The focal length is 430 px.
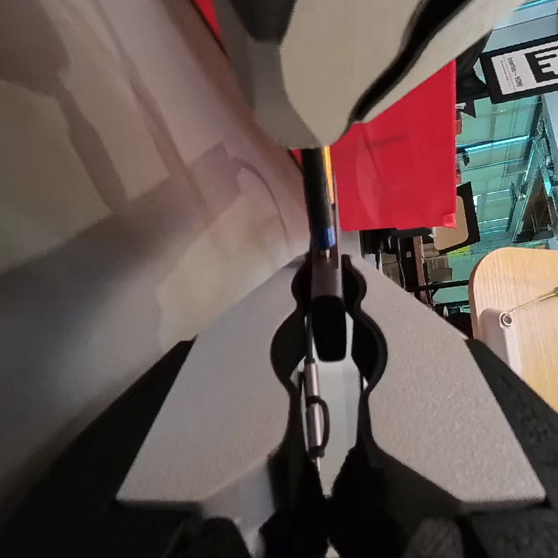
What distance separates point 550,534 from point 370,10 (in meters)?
0.073

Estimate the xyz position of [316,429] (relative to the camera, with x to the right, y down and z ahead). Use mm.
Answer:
(21, 79, 216)

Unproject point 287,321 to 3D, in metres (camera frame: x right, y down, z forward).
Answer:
(0.003, 0.010, 0.101)

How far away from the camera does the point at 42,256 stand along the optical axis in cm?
10.3

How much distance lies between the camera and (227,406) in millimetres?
80

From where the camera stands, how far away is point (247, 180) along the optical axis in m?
0.215

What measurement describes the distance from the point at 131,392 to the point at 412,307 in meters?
0.065

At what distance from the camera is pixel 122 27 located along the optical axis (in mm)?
143

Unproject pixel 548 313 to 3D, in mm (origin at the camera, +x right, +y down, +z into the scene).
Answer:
(251, 33, 364)

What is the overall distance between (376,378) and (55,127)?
96 millimetres

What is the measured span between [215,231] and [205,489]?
0.123 m

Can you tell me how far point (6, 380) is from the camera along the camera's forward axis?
9.0cm

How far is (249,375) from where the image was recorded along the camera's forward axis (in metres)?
0.086

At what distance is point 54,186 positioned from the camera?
0.109 meters

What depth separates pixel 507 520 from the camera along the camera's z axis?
2.17 inches

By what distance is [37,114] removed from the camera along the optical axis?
0.108m
